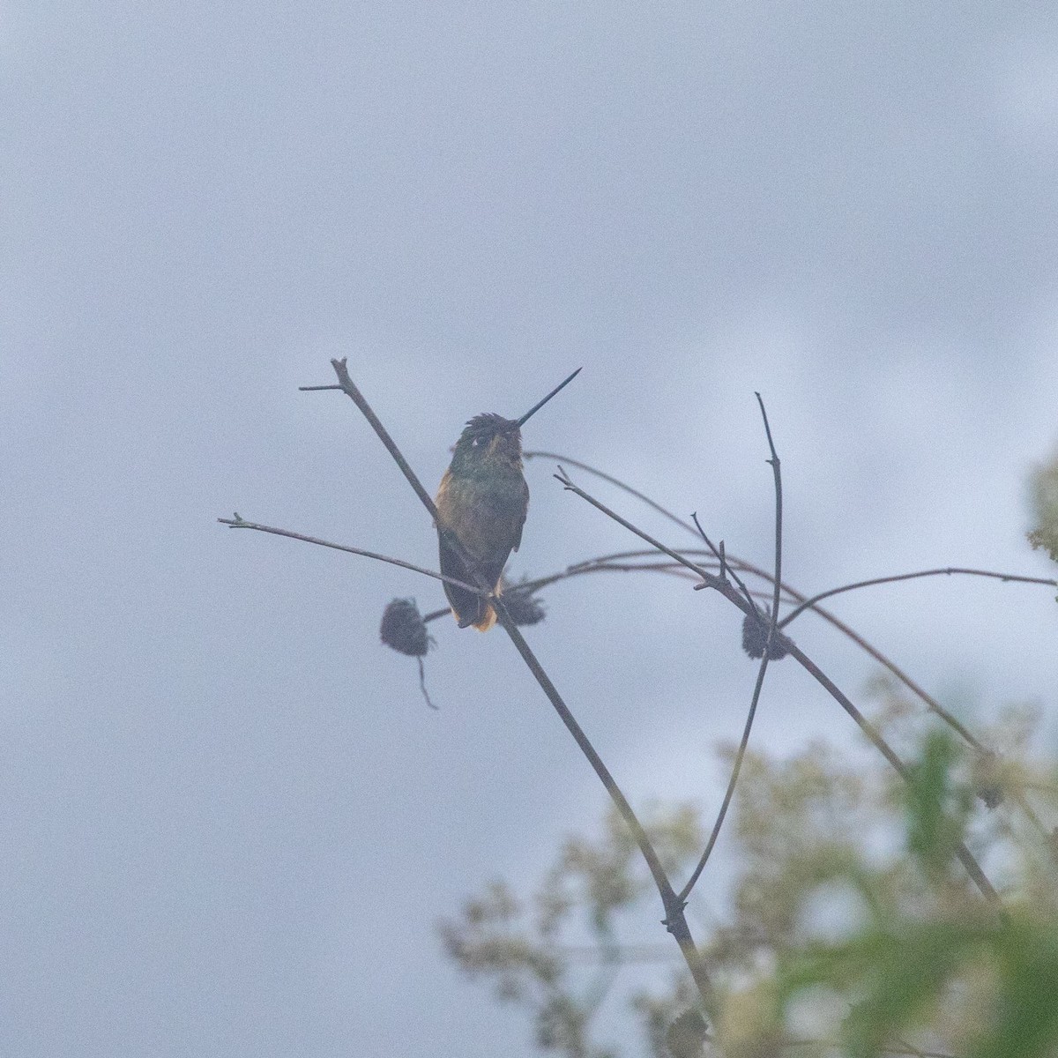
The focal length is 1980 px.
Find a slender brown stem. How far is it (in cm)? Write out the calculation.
Position in the image: (575, 730)
Endpoints: (342, 360), (707, 1005)
Span in the image = √((707 - 342)² + (1005 - 360)²) = 741 px
Real span ≈ 23.6 cm
Depth = focal length × real span / span in the image = 1980 × 23.6 / 741 = 63.1 cm
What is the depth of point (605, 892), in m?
0.607
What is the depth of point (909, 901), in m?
0.409
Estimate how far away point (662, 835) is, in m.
0.632
